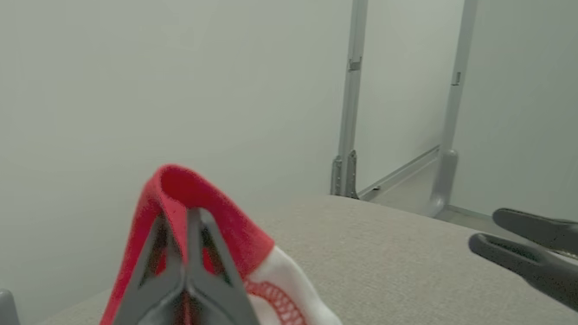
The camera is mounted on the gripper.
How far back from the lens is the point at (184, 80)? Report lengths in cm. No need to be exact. 79cm
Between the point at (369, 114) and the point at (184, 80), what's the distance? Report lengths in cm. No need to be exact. 74cm
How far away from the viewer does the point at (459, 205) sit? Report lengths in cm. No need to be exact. 125cm
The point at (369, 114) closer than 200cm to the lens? yes
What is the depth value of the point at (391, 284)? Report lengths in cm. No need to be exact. 45cm
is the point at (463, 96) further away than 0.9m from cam yes
